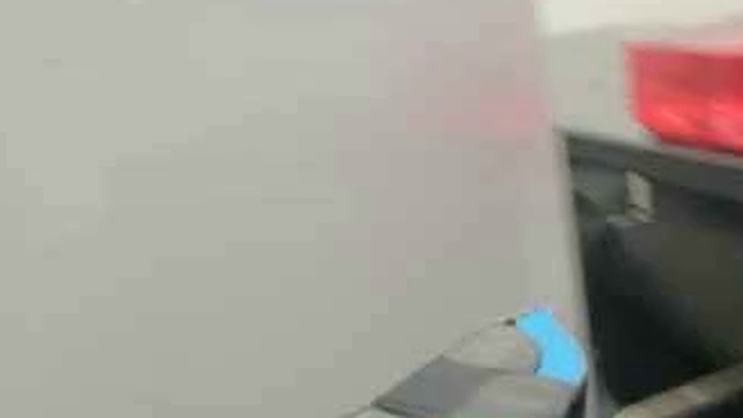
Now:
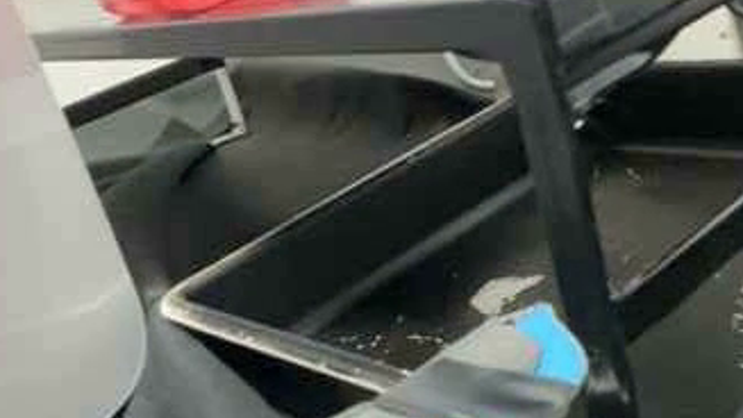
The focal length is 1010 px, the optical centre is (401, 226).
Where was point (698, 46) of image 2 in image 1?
out of view
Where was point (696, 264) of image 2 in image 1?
out of view
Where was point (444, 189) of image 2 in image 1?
out of view
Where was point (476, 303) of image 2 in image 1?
out of view
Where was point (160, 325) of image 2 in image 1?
out of view
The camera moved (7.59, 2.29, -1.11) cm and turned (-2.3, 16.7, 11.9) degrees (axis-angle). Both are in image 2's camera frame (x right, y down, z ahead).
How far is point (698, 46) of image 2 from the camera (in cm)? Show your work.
In image 1: out of view, so can't triangulate
Depth by eye ≈ 57.7 cm
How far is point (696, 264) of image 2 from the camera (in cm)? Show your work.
In image 1: out of view, so can't triangulate
Depth by eye ≈ 27.4 cm
